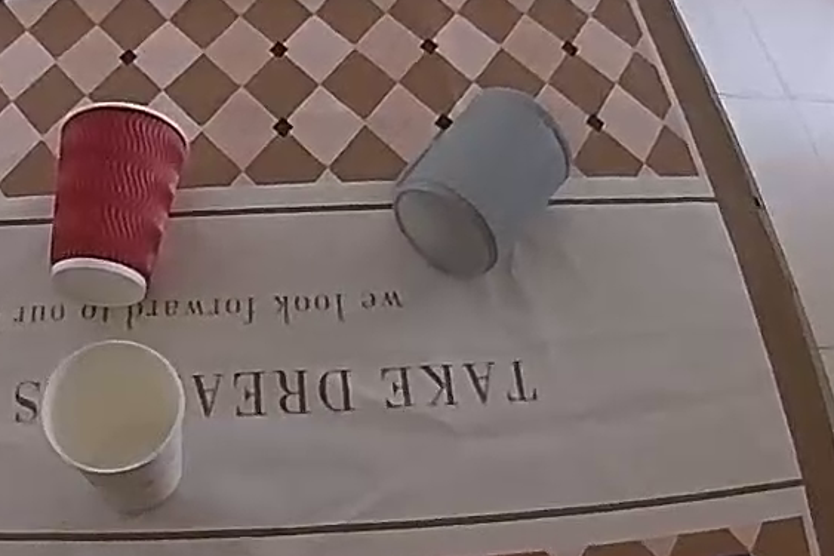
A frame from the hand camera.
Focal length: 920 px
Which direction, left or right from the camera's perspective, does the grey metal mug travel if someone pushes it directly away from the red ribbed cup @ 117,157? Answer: right
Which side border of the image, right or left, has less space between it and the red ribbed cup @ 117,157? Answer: left
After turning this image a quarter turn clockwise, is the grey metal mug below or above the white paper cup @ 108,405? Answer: below
